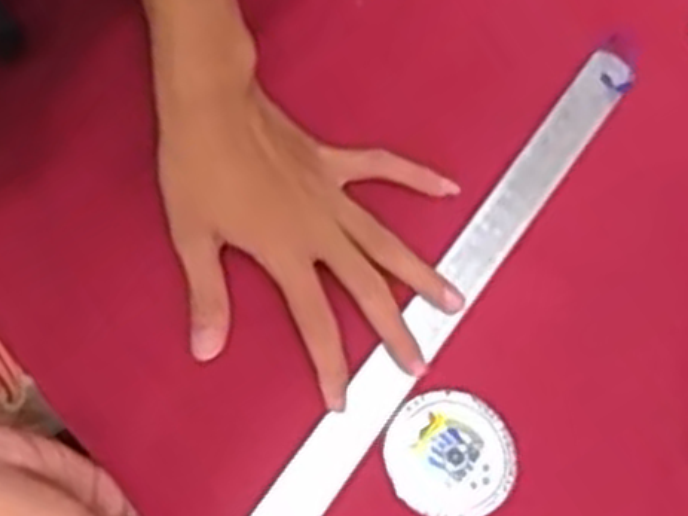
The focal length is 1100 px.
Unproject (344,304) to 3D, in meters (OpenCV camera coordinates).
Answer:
(0.000, 0.023, 0.550)

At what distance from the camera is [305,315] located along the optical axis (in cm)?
54.6

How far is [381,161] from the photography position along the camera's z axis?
22.37 inches

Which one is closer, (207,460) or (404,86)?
(207,460)

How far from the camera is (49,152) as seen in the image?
581 mm

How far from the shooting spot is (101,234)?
0.563m

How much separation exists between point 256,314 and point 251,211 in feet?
0.174

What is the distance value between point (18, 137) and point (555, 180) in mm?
292

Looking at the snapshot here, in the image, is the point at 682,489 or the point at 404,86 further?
the point at 404,86

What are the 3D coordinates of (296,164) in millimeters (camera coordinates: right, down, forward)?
(-23, -46, 541)

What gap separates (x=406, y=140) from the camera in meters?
0.610

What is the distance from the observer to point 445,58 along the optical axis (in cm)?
63.0

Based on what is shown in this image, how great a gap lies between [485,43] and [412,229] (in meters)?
0.125

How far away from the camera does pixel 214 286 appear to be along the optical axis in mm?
548

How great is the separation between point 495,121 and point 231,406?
21.2 centimetres

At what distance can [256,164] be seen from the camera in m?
0.527

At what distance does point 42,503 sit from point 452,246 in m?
0.240

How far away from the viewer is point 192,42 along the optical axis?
1.651ft

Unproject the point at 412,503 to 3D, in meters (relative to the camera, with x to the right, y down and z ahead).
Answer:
(0.033, 0.120, 0.551)

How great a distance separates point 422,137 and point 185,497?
23.0cm

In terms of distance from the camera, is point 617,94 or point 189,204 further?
point 617,94
